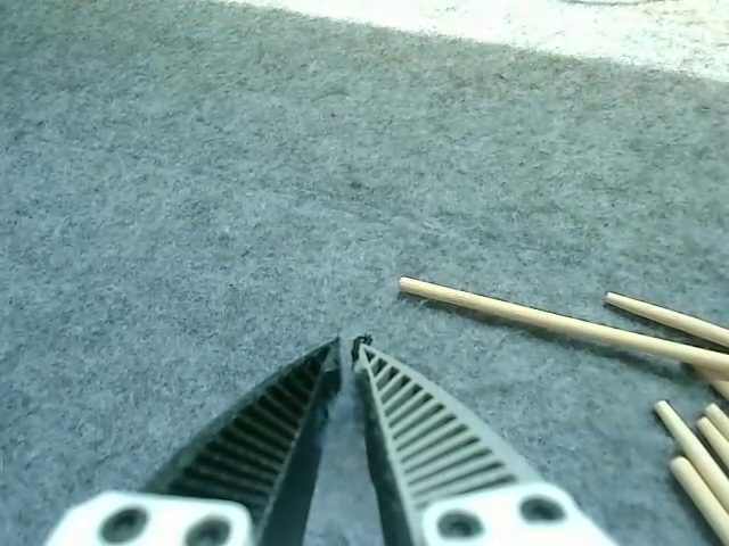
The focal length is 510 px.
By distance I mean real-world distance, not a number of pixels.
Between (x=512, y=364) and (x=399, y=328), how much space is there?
43mm

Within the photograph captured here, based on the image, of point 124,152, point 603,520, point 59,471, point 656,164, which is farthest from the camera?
point 124,152

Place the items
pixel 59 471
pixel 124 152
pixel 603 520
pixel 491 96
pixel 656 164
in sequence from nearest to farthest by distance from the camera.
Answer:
1. pixel 603 520
2. pixel 59 471
3. pixel 656 164
4. pixel 491 96
5. pixel 124 152

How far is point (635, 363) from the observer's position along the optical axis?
0.174 m

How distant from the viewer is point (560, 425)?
16.9 centimetres

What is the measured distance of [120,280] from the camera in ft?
0.747

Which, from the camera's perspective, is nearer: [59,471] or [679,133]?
[59,471]

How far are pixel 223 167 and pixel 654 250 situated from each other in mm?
191

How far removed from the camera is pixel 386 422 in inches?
4.10

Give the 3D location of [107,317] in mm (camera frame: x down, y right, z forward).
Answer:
(19, -109, 219)

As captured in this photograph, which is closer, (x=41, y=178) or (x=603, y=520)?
(x=603, y=520)

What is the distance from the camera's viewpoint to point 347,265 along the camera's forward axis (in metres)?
0.212

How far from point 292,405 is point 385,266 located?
0.356 feet

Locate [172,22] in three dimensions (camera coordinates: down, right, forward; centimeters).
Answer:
(-15.5, -11.8, 32.0)

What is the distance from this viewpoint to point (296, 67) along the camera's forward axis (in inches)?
11.01

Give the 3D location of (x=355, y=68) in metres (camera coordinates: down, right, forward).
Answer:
(-0.107, -0.004, 0.272)

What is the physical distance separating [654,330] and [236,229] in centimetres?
17.1

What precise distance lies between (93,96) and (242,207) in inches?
5.28

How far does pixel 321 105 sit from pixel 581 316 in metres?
0.161

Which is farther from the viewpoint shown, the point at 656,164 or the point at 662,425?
the point at 656,164

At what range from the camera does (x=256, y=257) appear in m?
0.222

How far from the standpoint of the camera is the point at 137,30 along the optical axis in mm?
322

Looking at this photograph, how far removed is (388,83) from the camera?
26.2cm
